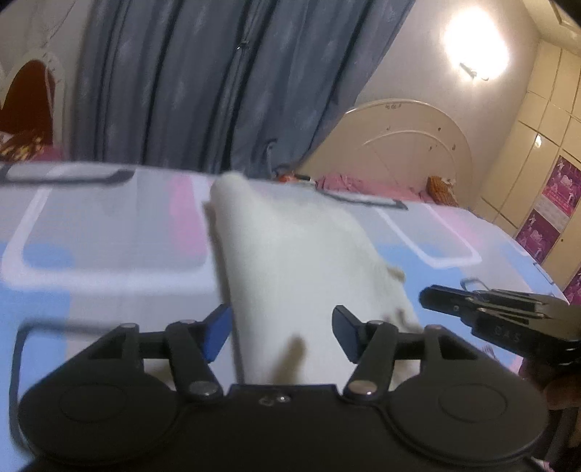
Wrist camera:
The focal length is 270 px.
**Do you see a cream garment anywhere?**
yes

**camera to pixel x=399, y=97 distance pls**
roughly 131.3 centimetres

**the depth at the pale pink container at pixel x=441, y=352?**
I can't tell, because I don't see any pale pink container.

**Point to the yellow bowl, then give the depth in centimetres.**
I can't spot any yellow bowl.

